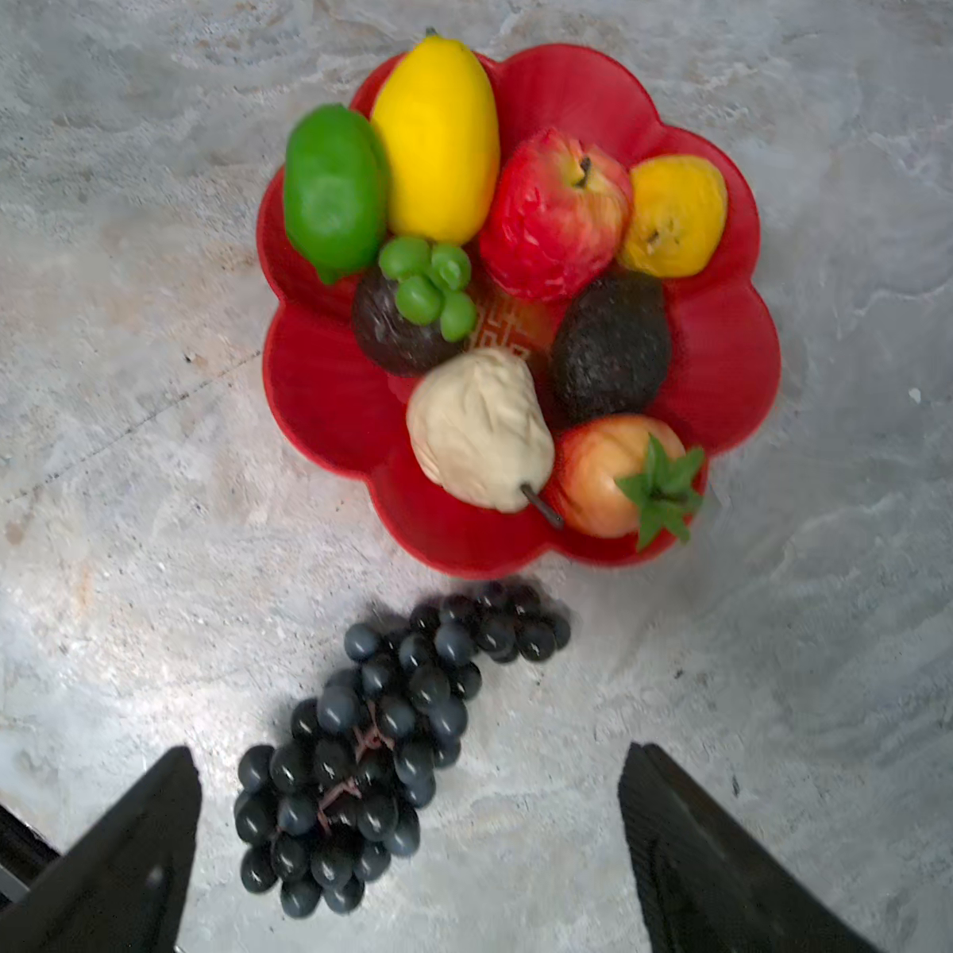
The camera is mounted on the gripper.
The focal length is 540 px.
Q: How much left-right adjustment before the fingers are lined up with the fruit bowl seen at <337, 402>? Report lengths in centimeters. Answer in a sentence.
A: Compared with the fingertips, the fruit bowl seen at <337, 402> sits off to the side by 3.2 centimeters to the left.
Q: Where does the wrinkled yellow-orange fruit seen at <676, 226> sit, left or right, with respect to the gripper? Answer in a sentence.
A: Aligning the TCP with the wrinkled yellow-orange fruit seen at <676, 226> requires a shift to the right.
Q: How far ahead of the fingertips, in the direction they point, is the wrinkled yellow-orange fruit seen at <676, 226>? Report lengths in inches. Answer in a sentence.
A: The along-axis distance from the fingertips to the wrinkled yellow-orange fruit seen at <676, 226> works out to 8.0 inches.
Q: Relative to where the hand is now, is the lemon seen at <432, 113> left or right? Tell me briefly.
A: The lemon seen at <432, 113> lies to the gripper's right.
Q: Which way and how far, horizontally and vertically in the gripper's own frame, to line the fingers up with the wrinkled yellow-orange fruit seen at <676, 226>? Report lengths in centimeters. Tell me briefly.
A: You'd move 12.4 centimeters to the right and 7.0 centimeters up.
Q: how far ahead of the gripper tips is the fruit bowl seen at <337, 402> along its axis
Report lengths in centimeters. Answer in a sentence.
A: Projected onto the approach axis, the distance from the fingertips to the fruit bowl seen at <337, 402> comes to 18.9 centimeters.
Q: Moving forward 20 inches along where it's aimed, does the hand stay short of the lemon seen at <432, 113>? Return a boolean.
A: false
